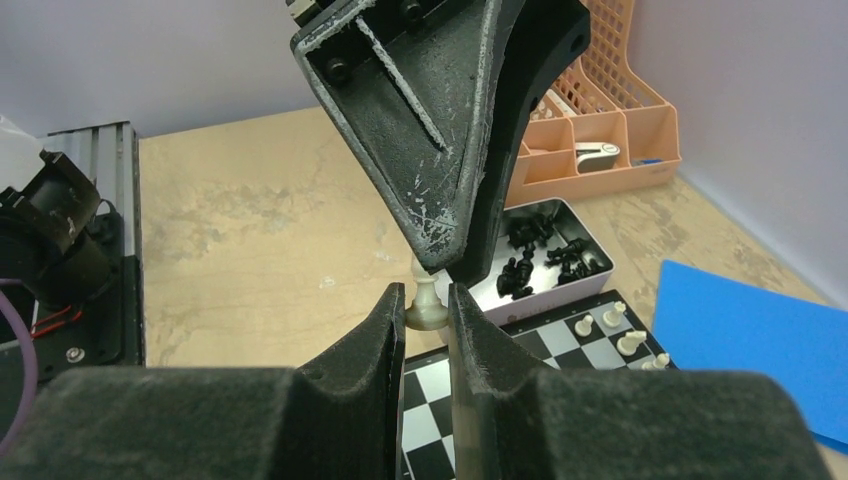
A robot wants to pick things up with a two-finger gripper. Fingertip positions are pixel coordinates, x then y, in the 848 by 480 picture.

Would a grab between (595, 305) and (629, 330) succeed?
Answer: Yes

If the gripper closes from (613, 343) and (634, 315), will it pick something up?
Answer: No

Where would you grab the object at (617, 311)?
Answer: [[597, 310], [621, 331]]

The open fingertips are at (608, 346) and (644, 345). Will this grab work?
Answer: Yes

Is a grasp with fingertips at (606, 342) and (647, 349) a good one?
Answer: Yes

